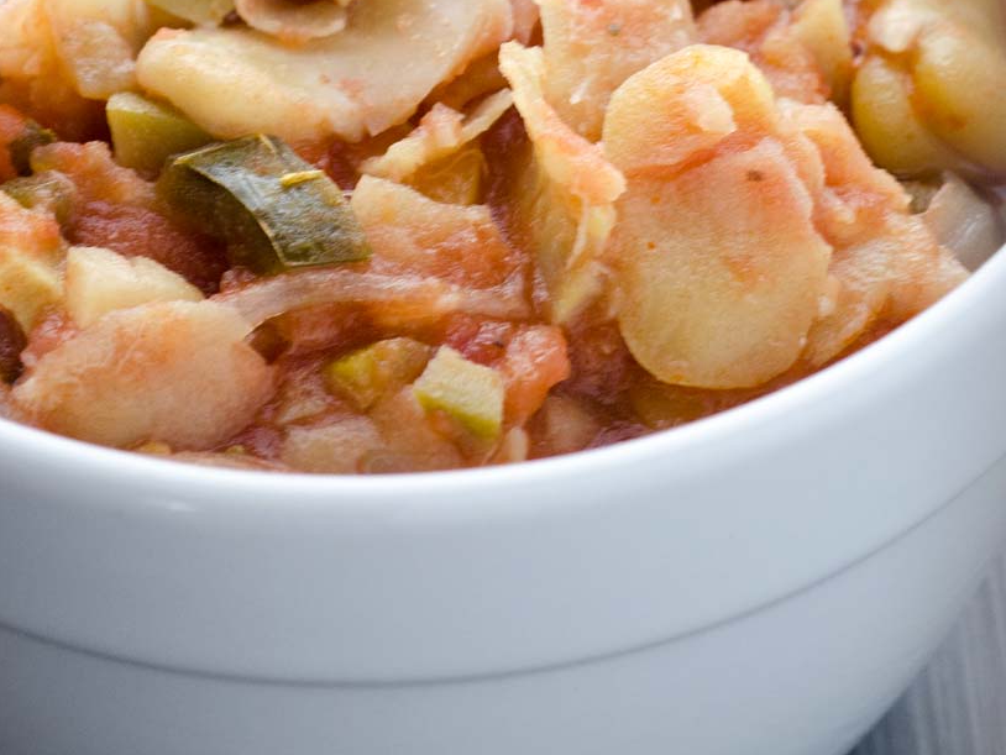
Tell me the width of the diced green chili located at <263, 204> in the real world. Roughly is fine.
10 mm
How long is the diced green chili located at <263, 204> in reality? Roughly is fine.
17 mm
Can you tell how far the diced green chili located at <263, 204> is from the camera?
Options: 152 mm | 308 mm
308 mm
